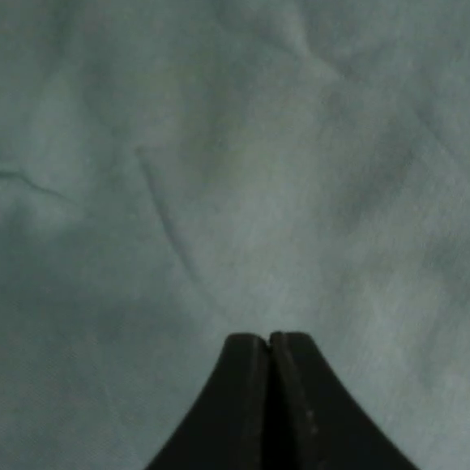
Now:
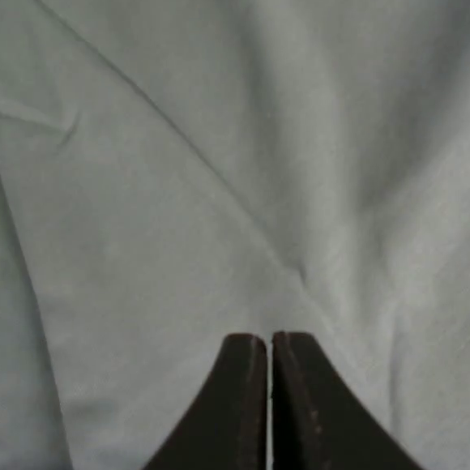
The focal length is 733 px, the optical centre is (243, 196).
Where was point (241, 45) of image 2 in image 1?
out of view
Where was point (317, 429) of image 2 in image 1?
on the gripper
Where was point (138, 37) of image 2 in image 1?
out of view
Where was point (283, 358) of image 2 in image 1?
on the gripper
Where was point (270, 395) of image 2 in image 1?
on the gripper
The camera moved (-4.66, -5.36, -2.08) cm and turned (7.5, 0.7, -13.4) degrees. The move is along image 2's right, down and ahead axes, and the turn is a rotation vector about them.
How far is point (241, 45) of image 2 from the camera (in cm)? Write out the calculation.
Same point in image 1: out of view, so can't triangulate
Depth ≈ 21.5 cm
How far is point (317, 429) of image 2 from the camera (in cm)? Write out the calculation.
Same point in image 1: it moves with the camera, so can't triangulate
Depth ≈ 8.4 cm
